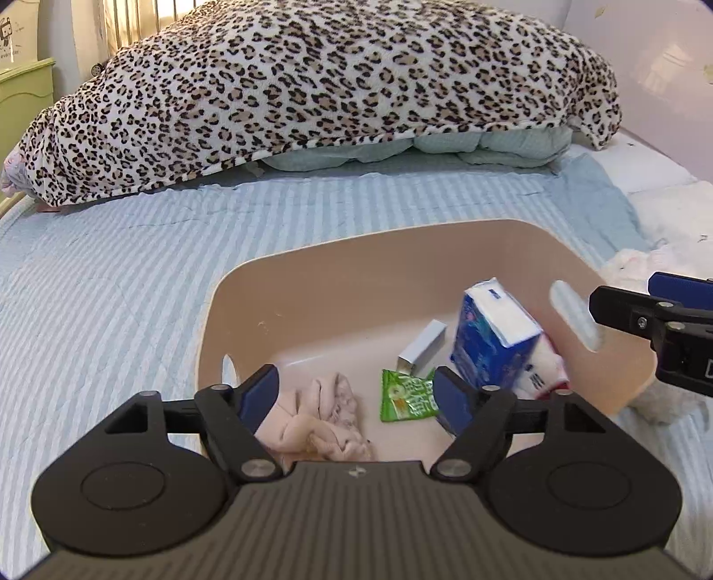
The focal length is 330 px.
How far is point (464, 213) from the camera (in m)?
0.491
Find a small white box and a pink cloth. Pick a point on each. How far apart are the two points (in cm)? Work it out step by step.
Small white box: pixel (422, 346), depth: about 28.6 cm
Pink cloth: pixel (312, 424), depth: about 19.8 cm
Difference in the image plane: about 9.3 cm
Depth difference = 28.6 - 19.8 = 8.8 cm
Total distance = sqrt(difference in the image plane^2 + depth difference^2) = sqrt(9.3^2 + 8.8^2) = 12.8 cm
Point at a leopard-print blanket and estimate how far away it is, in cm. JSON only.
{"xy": [334, 89], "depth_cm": 48.3}
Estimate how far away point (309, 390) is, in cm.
22.3
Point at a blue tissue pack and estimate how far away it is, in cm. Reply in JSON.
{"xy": [493, 335], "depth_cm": 22.1}
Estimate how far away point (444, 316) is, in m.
0.331
